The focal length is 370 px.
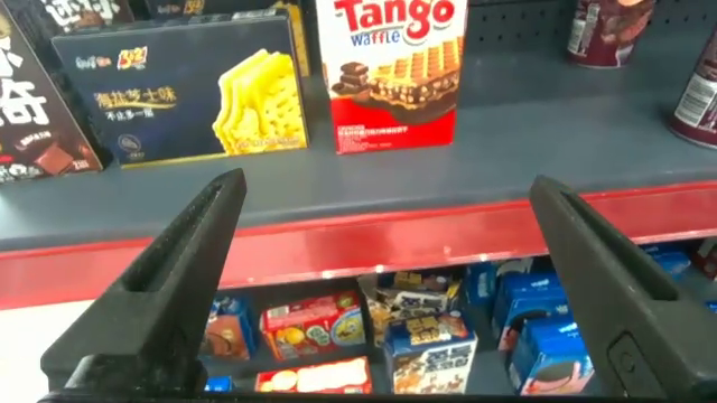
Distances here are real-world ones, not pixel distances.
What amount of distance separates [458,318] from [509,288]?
0.393 feet

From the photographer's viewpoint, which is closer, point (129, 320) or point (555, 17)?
point (129, 320)

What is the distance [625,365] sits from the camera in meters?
0.08

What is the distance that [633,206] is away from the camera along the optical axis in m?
0.25

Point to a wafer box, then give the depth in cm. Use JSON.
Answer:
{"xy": [391, 68], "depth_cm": 25.4}

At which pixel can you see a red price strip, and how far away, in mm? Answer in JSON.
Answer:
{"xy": [370, 242], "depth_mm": 250}

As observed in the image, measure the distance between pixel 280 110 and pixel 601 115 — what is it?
0.915ft

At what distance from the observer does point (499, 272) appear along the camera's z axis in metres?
0.60

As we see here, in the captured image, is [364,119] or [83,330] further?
[364,119]

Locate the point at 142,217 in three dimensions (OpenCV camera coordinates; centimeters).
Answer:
(-15.0, 0.9, 25.6)

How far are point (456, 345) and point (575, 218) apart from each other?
0.39 m

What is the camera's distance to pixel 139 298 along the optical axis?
75mm

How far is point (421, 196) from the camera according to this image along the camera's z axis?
0.25 m

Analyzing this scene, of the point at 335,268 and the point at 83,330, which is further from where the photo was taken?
the point at 335,268

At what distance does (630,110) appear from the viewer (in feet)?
1.08

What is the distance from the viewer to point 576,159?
0.900 feet

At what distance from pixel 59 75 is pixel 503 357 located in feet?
2.08

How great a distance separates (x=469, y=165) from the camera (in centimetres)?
27.5

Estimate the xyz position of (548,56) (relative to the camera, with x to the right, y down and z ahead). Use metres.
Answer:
(0.234, -0.182, 0.444)
